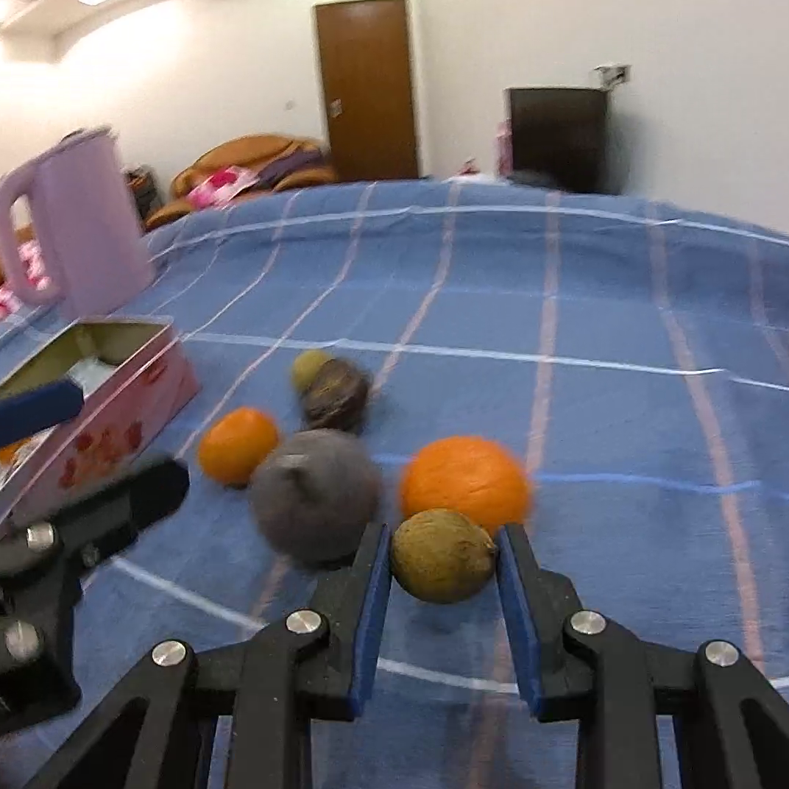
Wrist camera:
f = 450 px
Depth-wise, of the orange at pixel x=473, y=478 and the lilac kettle, the nearer is the orange.
The actual distance between the orange at pixel x=473, y=478 and the small brown-green fruit at pixel x=441, y=557 is close to 0.05 meters.
